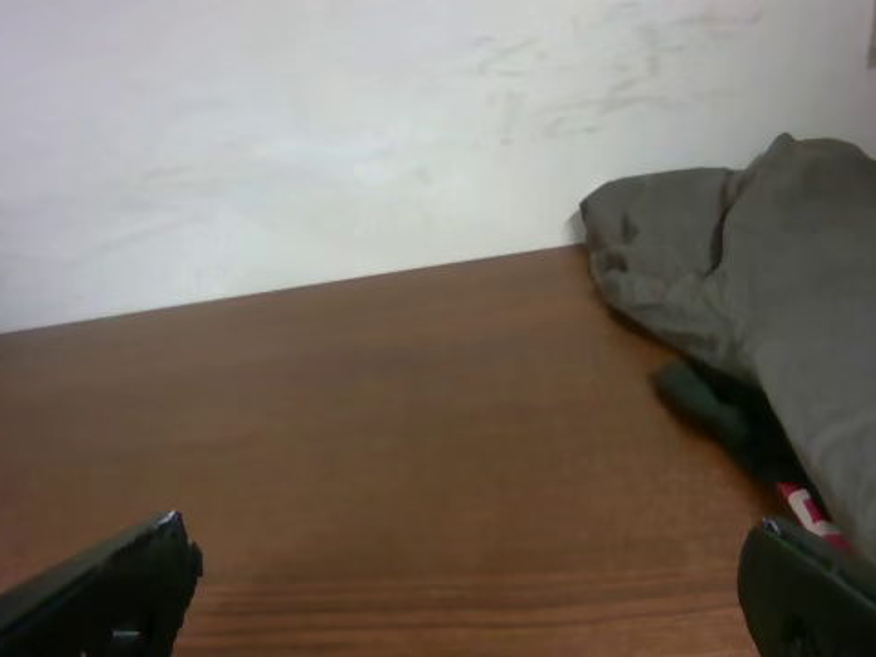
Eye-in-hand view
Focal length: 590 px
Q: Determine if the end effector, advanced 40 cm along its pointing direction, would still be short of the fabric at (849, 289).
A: no
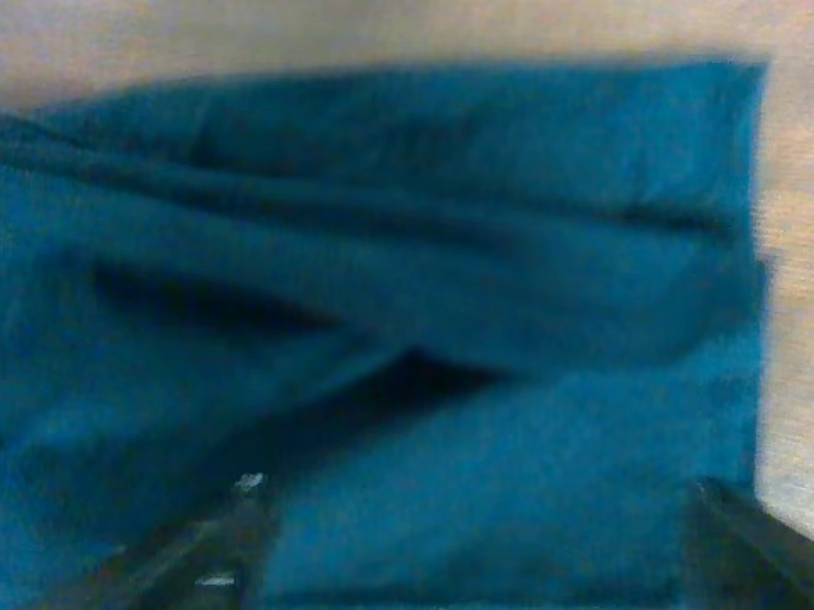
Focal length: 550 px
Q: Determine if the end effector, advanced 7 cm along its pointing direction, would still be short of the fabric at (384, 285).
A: yes
